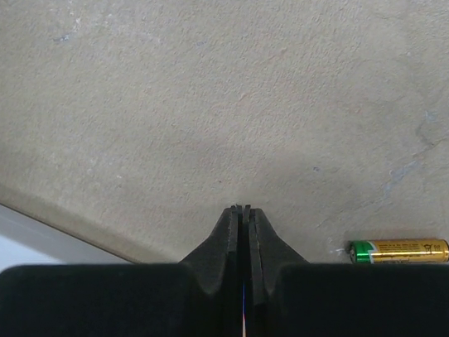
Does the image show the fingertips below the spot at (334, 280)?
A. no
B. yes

A. no

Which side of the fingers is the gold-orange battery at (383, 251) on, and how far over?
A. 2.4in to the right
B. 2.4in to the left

A. 2.4in to the right

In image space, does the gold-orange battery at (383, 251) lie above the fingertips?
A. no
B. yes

A. no

